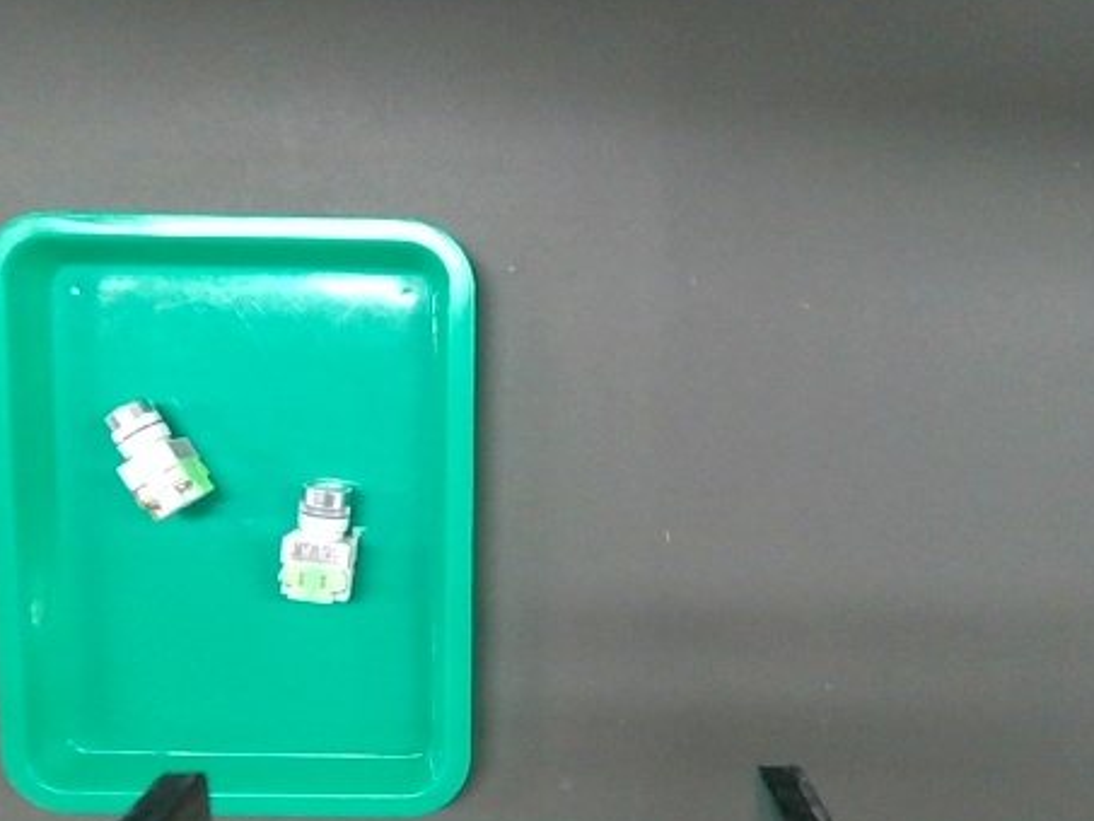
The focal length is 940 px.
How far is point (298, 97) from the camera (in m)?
0.51
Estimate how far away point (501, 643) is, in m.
0.55
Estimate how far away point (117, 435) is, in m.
0.51
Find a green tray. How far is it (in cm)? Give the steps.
Location: (300, 346)
Edge pixels: (221, 809), (228, 218)
Size in the image = √((228 - 221)² + (809 - 218)²) = 591 px
Physical size ≈ 32.6 cm
Distance from the camera = focal length · physical size / size in the image = 940 · 32.6 / 591 = 51.9 cm
